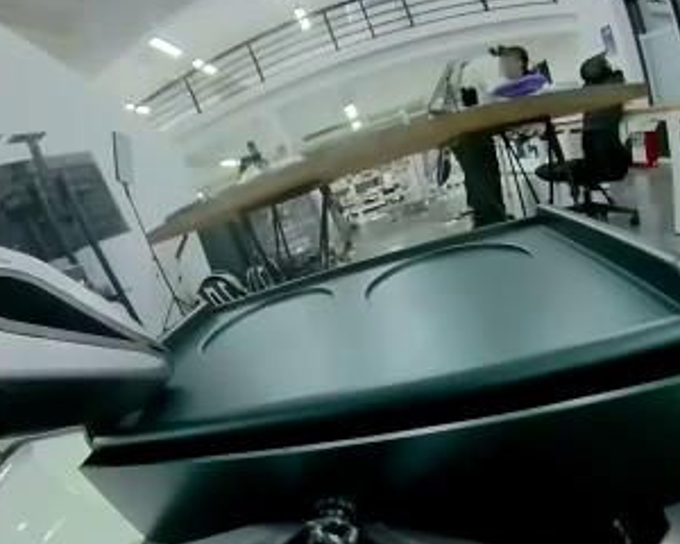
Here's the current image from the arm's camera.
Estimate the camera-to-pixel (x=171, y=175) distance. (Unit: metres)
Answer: 3.72 m
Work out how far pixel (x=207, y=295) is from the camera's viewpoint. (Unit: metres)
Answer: 2.45 m
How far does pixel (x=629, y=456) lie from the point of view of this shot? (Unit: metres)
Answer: 0.07 m
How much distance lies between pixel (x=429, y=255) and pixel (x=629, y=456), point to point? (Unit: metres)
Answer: 0.15 m
